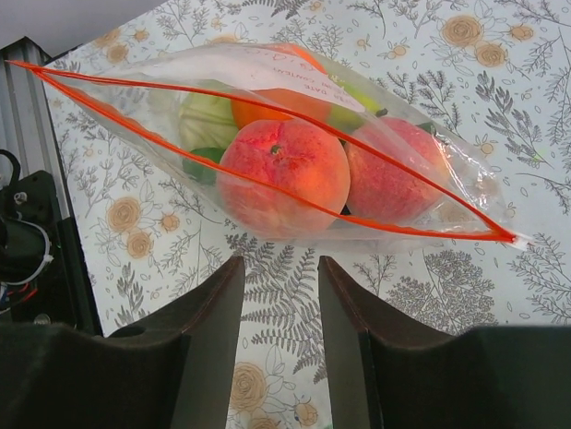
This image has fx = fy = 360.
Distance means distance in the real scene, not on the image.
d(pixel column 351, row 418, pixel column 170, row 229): 0.322 metres
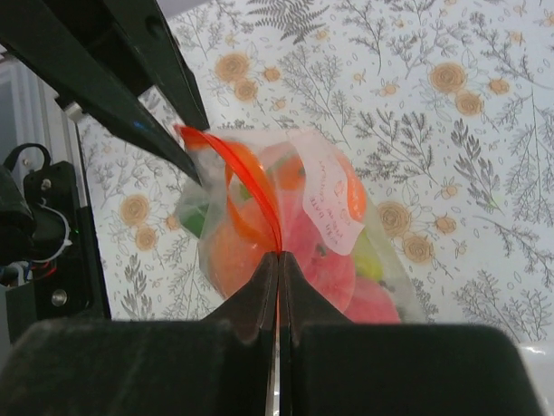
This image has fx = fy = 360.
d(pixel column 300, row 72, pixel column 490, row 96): 0.220 metres
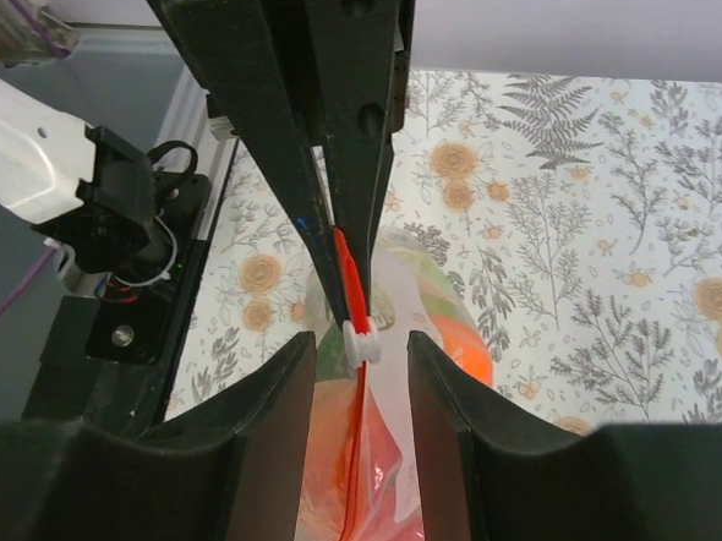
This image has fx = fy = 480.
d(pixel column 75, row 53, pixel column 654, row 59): 0.678 metres
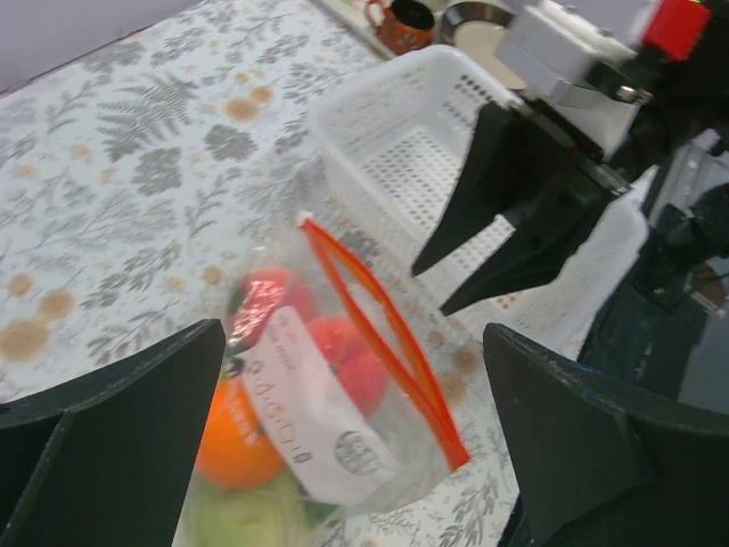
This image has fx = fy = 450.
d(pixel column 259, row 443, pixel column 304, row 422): 0.064 metres
